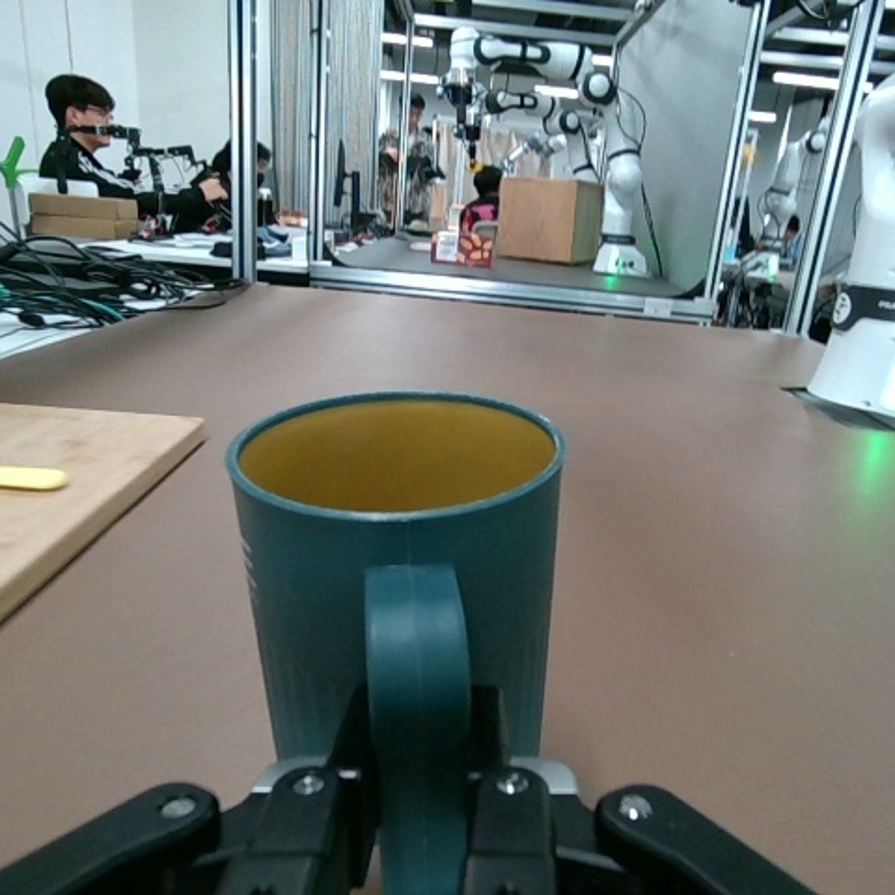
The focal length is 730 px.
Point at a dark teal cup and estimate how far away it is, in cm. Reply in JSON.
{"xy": [439, 539], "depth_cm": 14.5}
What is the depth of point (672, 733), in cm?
28.9
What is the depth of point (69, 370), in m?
0.745
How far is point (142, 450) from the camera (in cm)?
49.7
